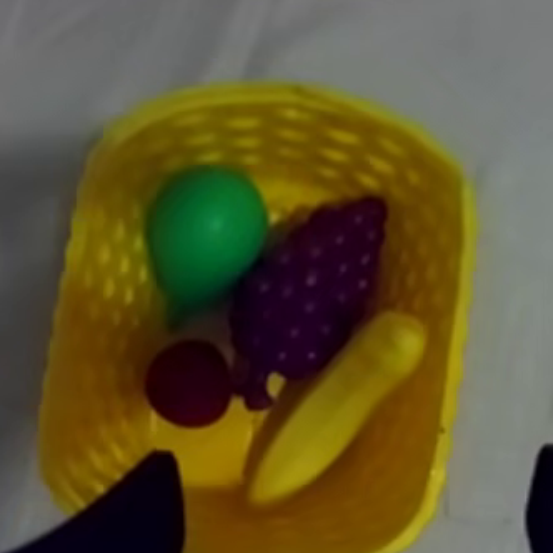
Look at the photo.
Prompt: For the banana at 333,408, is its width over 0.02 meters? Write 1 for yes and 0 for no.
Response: 1

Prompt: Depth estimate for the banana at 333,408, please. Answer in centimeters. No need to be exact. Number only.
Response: 33

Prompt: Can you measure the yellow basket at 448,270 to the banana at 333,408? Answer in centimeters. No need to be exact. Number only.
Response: 9

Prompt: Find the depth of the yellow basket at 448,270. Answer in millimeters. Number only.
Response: 307

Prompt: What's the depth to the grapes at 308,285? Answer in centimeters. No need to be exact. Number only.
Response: 34

